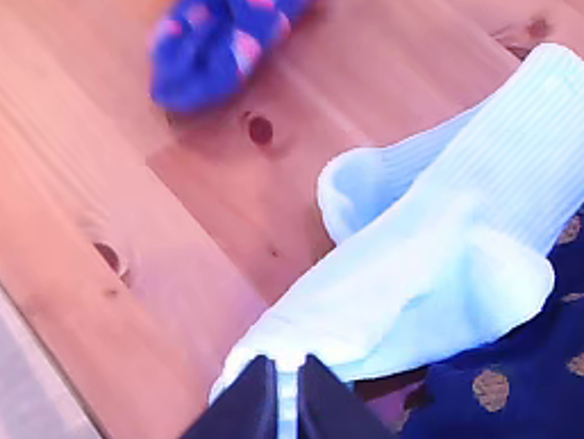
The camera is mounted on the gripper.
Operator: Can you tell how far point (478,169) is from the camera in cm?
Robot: 45.0 cm.
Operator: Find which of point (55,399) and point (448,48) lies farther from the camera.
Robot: Point (55,399).
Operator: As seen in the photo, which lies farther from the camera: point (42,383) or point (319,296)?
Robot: Point (42,383).
